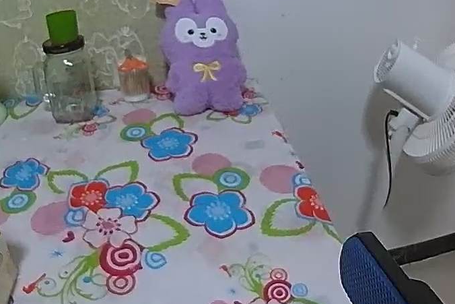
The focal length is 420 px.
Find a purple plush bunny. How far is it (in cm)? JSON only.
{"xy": [198, 36], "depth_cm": 68.7}
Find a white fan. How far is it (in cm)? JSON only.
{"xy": [453, 100], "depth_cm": 63.3}
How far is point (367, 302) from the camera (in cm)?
9.0
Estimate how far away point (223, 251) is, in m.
0.411
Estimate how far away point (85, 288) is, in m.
0.376
